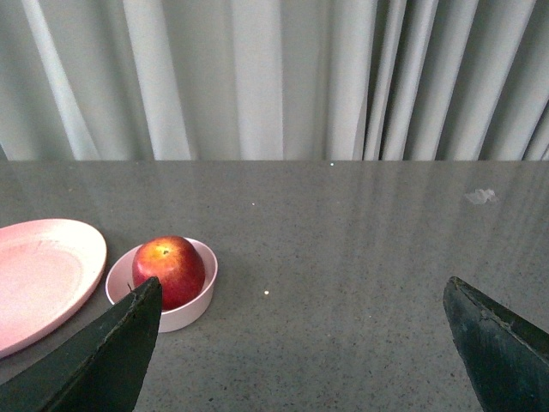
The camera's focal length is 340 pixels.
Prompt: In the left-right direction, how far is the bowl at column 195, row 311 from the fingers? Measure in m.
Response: That's 0.093 m to the left.

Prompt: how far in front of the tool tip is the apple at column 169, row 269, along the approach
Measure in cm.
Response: Roughly 19.2 cm ahead of the tips.

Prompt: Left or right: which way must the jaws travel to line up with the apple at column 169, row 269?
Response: Going by the photo, left.

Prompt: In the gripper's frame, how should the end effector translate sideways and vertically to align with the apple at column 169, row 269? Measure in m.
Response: You'd move 0.115 m to the left and 0.155 m down.

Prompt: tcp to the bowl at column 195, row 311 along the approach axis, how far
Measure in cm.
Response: Around 18.3 cm to go.

